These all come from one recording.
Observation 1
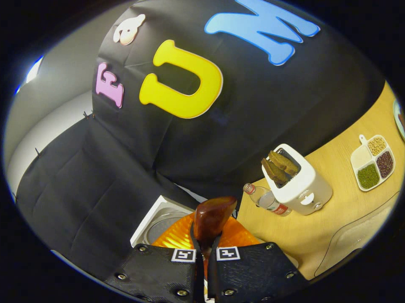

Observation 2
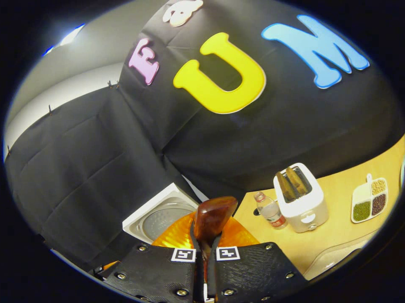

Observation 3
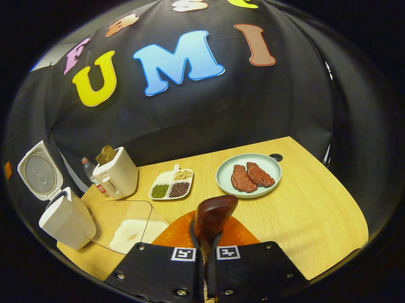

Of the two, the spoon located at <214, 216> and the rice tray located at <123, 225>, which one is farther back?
rice tray
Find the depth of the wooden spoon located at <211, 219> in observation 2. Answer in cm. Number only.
7.9
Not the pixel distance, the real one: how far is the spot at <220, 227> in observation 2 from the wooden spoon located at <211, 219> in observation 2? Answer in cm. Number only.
1.5
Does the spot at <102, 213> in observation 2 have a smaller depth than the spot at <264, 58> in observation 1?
no
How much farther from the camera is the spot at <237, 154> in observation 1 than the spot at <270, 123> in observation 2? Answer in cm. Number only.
15.6
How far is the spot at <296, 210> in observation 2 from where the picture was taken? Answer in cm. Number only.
24.8
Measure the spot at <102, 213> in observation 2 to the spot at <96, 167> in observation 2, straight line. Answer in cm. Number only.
37.5
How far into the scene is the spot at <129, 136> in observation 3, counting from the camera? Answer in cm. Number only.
60.3
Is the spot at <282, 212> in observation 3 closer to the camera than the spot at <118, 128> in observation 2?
yes
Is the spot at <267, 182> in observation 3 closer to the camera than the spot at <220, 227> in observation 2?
no
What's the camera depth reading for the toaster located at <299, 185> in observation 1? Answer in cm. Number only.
24.5
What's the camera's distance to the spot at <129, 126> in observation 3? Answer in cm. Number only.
58.0
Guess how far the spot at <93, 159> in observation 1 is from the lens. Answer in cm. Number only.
86.1
